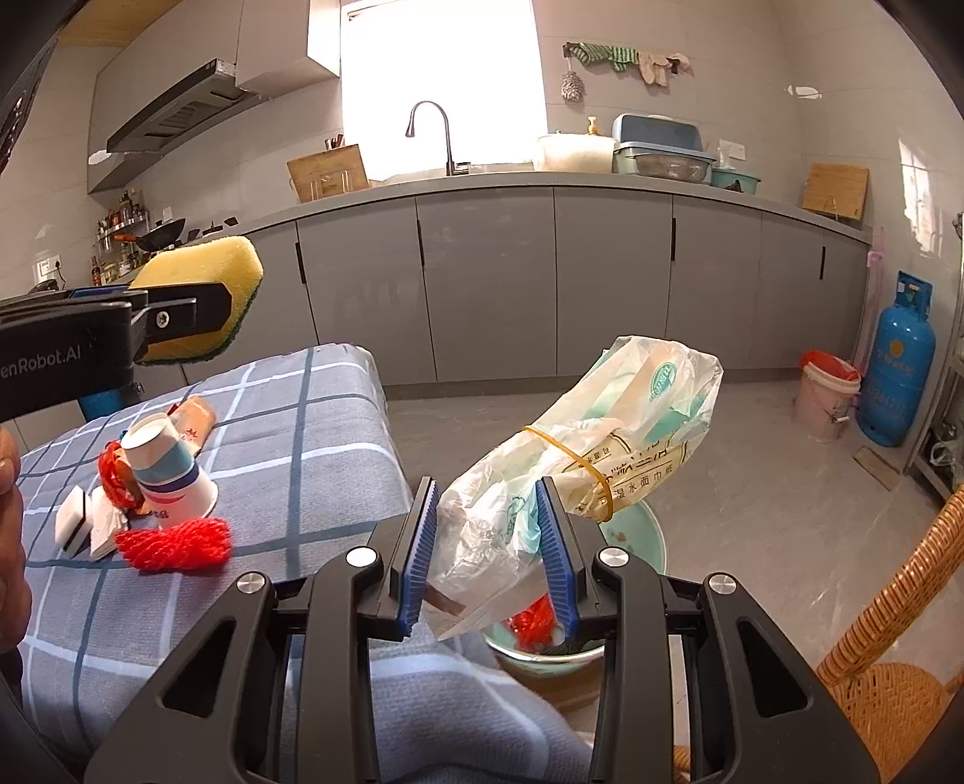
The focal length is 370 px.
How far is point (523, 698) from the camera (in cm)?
16.2
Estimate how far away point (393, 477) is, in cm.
29.9
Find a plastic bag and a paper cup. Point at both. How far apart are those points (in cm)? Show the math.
Plastic bag: pixel (637, 415), depth ≈ 13.8 cm
Paper cup: pixel (179, 491), depth ≈ 21.5 cm
Offset across the image ≈ 31.0 cm
Depth offset = 21.5 - 13.8 = 7.7 cm
Total distance = sqrt(offset across the image^2 + depth offset^2) = sqrt(31.0^2 + 7.7^2) = 31.9 cm
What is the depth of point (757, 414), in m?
1.105
